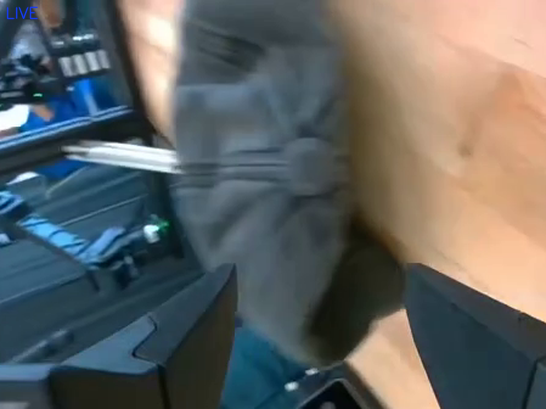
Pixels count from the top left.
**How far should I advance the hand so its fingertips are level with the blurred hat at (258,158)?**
3.4 inches

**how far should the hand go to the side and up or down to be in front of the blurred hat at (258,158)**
left 1.0 inches, then up 0.7 inches

